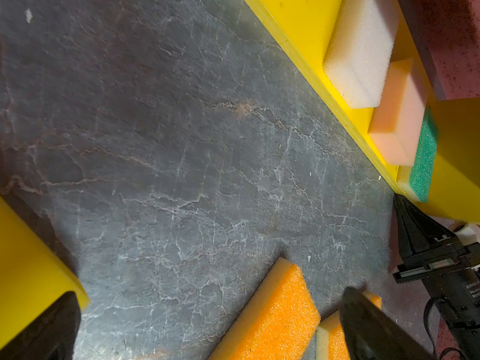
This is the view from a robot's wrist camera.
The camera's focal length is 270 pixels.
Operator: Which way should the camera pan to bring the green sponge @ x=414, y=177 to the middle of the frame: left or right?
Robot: Right
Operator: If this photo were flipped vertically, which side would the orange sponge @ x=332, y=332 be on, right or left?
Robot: Right
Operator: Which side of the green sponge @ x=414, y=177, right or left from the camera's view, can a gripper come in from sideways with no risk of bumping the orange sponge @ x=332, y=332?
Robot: Right
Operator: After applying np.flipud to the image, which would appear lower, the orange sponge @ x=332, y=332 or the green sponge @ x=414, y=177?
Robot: The green sponge
